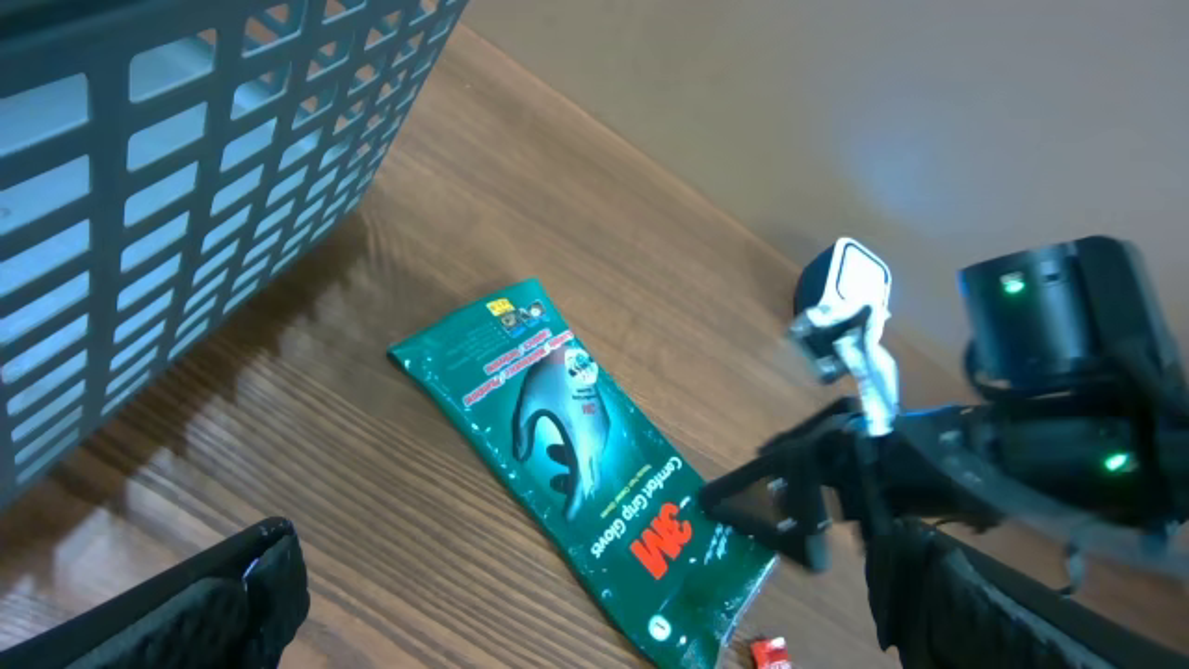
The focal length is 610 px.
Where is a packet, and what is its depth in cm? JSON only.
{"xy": [571, 446], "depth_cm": 41.7}
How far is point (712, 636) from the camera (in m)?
0.399
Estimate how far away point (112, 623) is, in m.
0.062
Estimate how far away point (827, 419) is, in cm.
35.4
